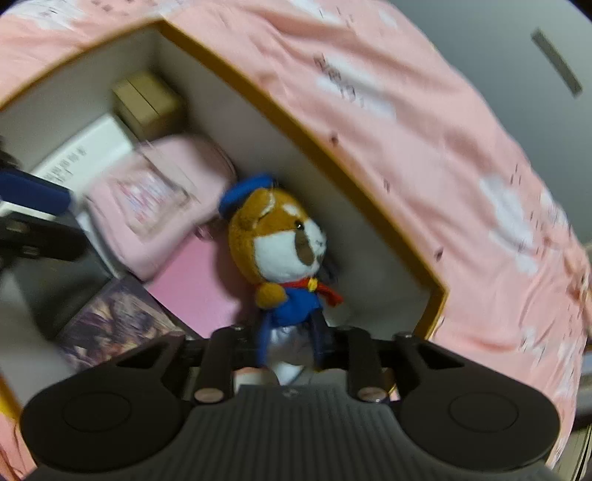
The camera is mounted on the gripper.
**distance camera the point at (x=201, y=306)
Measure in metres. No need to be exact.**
0.19 m

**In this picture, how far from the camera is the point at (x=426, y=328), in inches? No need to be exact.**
5 in

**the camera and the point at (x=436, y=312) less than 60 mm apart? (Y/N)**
N

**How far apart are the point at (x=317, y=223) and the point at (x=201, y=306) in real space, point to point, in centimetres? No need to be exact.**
10 cm

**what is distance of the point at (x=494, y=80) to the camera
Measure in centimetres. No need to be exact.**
104 cm

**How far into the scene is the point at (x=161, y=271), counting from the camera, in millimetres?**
190 mm

